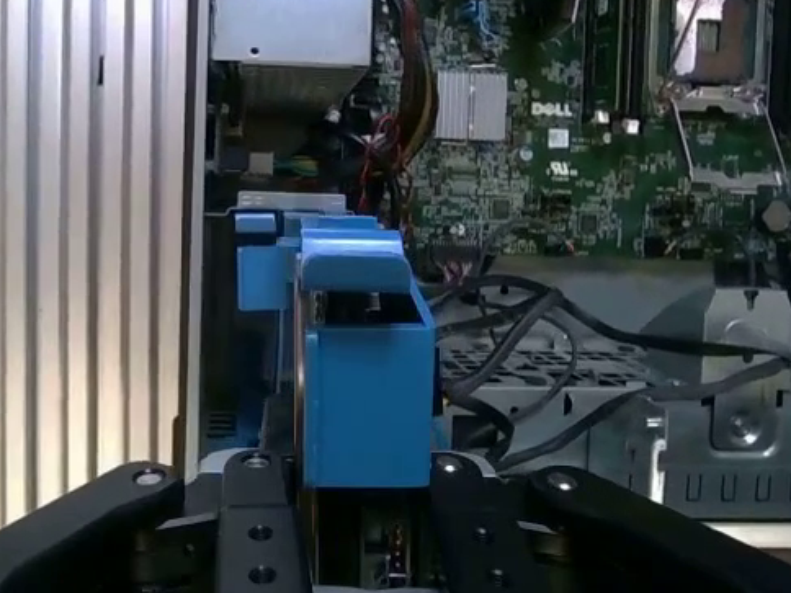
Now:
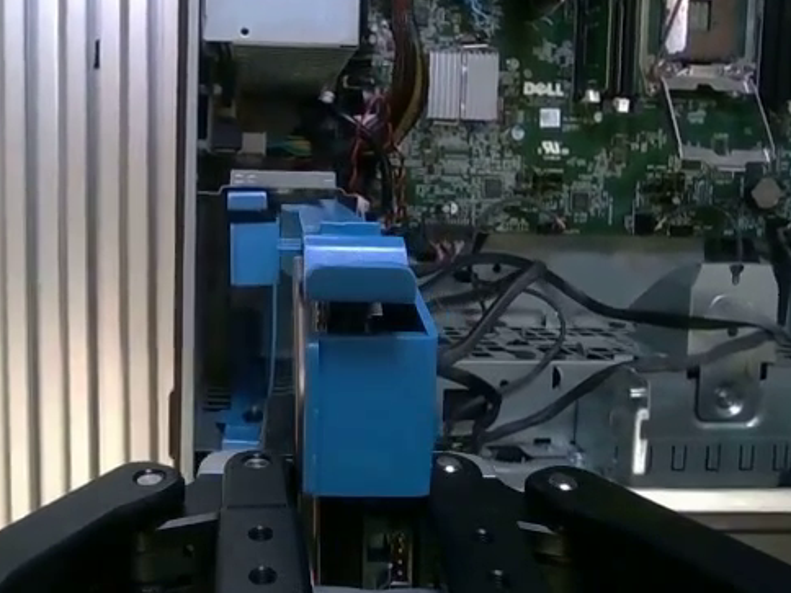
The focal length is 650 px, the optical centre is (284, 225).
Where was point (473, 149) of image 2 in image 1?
[481, 170]
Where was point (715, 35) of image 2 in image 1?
[723, 56]
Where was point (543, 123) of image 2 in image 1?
[551, 143]
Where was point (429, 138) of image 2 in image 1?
[436, 158]
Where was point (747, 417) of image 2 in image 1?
[763, 446]
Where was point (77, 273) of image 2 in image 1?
[78, 293]
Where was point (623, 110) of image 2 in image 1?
[632, 131]
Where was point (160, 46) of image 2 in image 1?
[165, 63]
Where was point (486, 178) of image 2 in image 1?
[494, 199]
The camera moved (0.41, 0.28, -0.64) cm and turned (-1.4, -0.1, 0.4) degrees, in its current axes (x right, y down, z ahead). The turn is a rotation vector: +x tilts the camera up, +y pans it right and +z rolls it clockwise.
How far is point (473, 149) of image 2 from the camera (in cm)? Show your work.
In image 1: (481, 170)
Lens distortion: small
With the camera's turn undone = (481, 170) rotated by (1.4, 0.1, -0.4) degrees = (482, 153)
Parallax in x = 482 - 473 = 9 px, too small to triangulate
Depth by eye ≈ 40.7 cm
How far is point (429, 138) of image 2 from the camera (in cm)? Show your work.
In image 1: (436, 158)
Lens distortion: small
With the camera's turn undone = (436, 158) rotated by (1.4, 0.1, -0.4) degrees = (437, 141)
Parallax in x = 437 - 429 = 8 px, too small to triangulate
Depth by eye ≈ 40.5 cm
